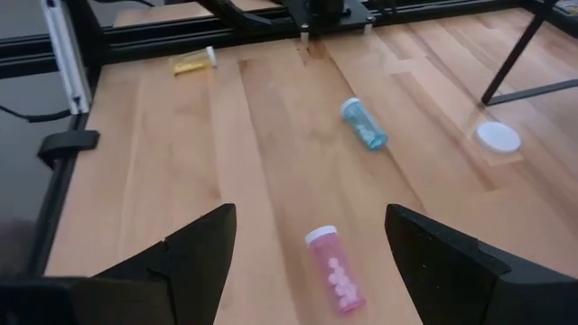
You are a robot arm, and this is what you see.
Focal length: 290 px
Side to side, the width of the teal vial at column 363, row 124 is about 2.4 cm.
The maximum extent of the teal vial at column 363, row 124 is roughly 6.8 cm.
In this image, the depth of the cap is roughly 32.4 cm.
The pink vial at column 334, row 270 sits 23.2 cm from the camera.
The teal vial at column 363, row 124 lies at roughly 32.6 cm from the camera.
